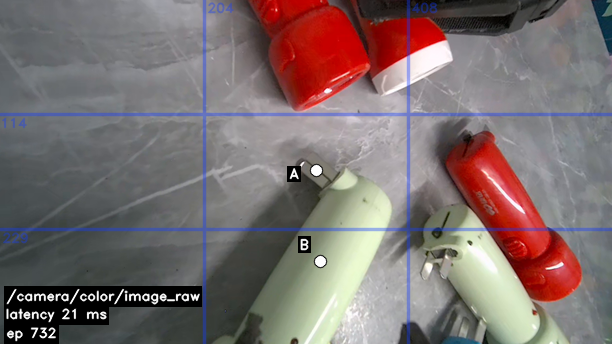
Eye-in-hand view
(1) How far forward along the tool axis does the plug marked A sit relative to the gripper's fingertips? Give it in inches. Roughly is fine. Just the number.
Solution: 3
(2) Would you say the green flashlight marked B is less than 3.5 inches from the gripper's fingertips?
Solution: Yes.
